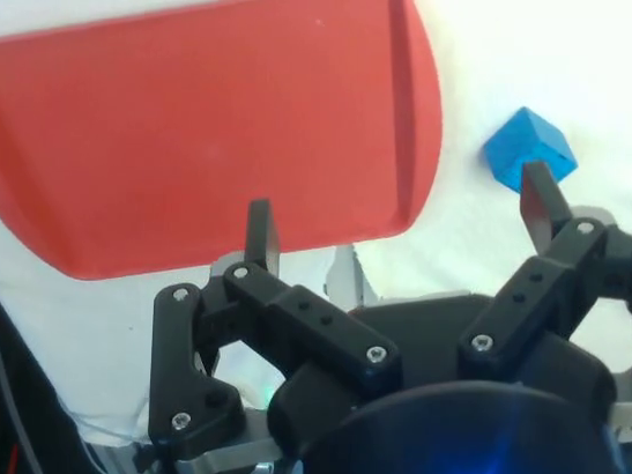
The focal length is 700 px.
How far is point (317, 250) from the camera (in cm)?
71.4
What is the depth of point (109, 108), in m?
0.585
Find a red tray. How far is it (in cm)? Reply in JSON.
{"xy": [124, 139], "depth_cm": 60.7}
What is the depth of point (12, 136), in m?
0.597
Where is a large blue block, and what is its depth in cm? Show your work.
Pixel: (527, 139)
Edge pixels: (503, 183), (557, 129)
Size in pixels = √((557 - 503)² + (183 - 129)²) = 76 px
Real size ≈ 6.9 cm
Distance = focal length · real size / size in pixels = 700 · 6.9 / 76 = 63.6 cm
